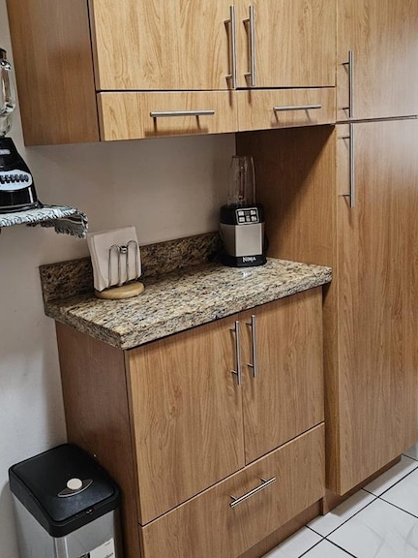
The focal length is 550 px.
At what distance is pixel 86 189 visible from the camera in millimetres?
1670

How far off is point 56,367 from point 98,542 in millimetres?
509

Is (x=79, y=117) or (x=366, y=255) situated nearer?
(x=79, y=117)

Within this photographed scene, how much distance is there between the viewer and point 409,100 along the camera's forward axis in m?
1.99

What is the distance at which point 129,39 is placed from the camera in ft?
4.06

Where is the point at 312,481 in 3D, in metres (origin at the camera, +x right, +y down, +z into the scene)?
(0.35, 0.70, 1.97)

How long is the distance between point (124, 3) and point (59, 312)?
0.84 meters

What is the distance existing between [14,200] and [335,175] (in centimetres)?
99

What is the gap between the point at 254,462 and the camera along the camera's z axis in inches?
68.5

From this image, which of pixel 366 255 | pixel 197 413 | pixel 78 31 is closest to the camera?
pixel 78 31

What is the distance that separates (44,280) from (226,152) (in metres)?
0.84

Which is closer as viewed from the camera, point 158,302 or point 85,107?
point 85,107

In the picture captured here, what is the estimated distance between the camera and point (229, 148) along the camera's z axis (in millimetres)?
2047

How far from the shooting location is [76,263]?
1680mm

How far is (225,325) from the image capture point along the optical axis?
157 centimetres

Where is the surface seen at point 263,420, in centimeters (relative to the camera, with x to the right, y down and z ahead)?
(17, 44, 174)

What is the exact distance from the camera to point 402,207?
2.05 meters

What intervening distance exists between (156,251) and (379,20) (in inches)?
41.2

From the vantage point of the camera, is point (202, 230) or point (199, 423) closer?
point (199, 423)

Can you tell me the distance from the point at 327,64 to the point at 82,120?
0.83m

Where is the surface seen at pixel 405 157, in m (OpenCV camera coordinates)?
(0.70, -0.44, 2.02)

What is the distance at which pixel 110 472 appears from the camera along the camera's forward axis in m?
1.57

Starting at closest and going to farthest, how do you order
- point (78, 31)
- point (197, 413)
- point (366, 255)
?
point (78, 31)
point (197, 413)
point (366, 255)
